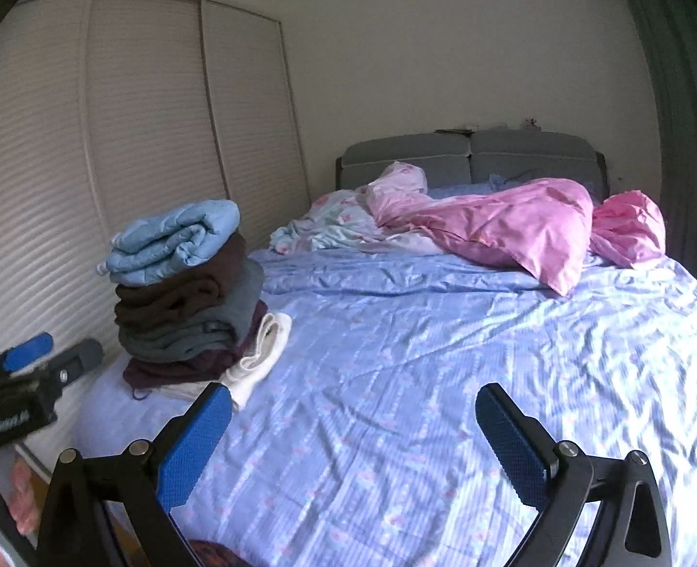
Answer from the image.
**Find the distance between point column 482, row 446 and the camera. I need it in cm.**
Relative to the camera, point column 482, row 446 sits at a depth of 31.1 cm.

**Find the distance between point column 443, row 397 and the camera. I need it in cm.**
Relative to the camera, point column 443, row 397 sits at a depth of 39.8 cm.

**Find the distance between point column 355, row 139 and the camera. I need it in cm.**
Relative to the camera, point column 355, row 139 sits at a depth of 216.5 cm.

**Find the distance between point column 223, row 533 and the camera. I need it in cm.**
Relative to the camera, point column 223, row 533 sits at a depth of 25.1 cm.

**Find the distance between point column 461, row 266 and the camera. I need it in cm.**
Relative to the camera, point column 461, row 266 sits at a depth of 70.5 cm.

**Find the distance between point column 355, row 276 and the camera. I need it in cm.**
Relative to the camera, point column 355, row 276 sits at a depth of 76.5 cm.

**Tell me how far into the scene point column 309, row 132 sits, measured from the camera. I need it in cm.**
Point column 309, row 132 lies at roughly 229.1 cm from the camera.

